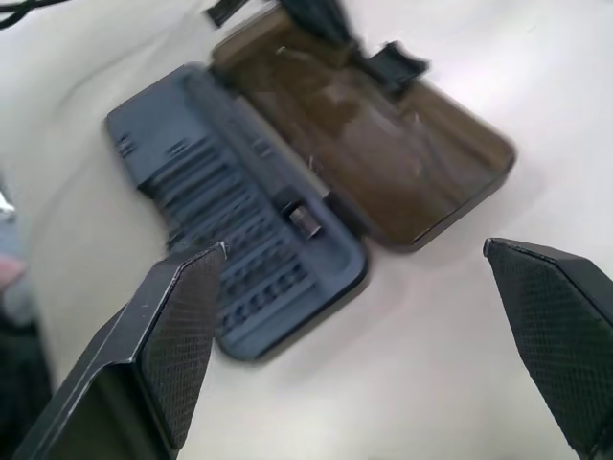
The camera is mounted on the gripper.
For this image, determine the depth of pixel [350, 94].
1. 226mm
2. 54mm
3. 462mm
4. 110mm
1
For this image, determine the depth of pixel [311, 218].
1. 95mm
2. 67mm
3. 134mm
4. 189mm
4
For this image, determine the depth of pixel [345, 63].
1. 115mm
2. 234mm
2
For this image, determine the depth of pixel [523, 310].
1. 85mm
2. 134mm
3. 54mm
1
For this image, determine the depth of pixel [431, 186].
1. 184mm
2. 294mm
1
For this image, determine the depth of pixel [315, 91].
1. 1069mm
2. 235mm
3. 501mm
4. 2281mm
2
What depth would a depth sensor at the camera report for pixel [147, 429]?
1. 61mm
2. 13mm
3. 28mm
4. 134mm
1
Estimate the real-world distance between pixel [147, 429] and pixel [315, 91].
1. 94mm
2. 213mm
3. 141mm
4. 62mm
2
